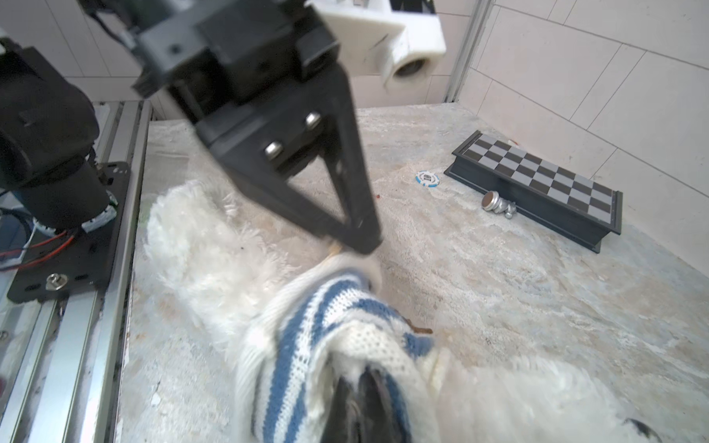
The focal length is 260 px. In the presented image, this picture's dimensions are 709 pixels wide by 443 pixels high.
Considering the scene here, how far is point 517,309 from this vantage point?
303mm

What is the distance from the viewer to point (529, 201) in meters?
0.42

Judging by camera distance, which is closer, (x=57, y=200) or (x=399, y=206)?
(x=57, y=200)

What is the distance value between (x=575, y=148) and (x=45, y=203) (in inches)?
31.08

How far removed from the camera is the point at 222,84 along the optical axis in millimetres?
103

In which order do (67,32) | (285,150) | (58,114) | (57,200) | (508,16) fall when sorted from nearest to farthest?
1. (285,150)
2. (58,114)
3. (57,200)
4. (67,32)
5. (508,16)

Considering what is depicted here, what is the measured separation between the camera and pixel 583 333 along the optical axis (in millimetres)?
293

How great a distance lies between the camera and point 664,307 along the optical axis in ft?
1.11

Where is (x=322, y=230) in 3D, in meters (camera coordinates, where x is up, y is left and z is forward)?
(-0.005, 0.015, 0.124)

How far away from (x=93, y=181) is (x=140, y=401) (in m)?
0.22

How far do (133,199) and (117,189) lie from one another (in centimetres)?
2.1

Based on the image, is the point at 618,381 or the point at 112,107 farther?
the point at 112,107

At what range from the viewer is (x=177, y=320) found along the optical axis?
9.56 inches

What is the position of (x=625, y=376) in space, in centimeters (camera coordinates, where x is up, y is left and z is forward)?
(-14.6, -27.4, 26.5)

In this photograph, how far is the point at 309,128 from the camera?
119mm

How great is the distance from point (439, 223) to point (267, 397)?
338mm

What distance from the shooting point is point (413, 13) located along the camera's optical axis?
0.14m

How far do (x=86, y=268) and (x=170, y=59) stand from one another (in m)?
0.28

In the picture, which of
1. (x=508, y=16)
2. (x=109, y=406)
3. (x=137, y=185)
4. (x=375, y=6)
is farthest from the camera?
(x=508, y=16)

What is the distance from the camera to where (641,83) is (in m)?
0.45

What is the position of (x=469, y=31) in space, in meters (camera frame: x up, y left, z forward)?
(0.432, -0.281, 0.680)

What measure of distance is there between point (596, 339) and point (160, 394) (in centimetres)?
42.9

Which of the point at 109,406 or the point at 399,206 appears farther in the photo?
the point at 399,206
